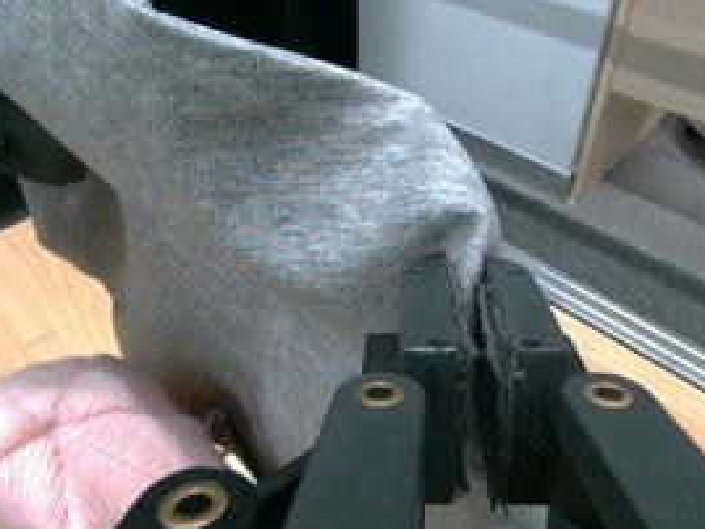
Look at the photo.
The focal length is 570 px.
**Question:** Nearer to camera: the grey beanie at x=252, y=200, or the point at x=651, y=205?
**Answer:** the grey beanie at x=252, y=200

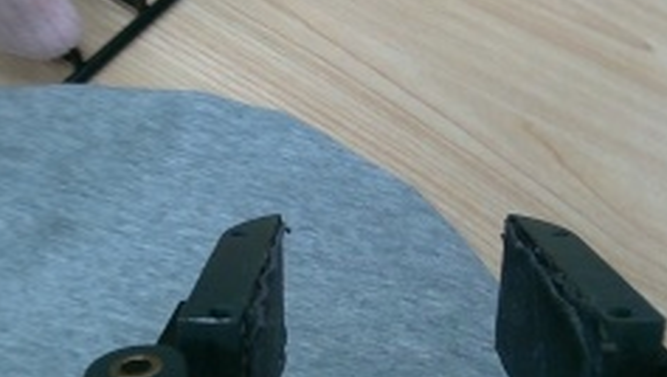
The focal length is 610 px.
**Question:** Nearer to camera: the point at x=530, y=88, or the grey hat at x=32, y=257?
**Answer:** the grey hat at x=32, y=257

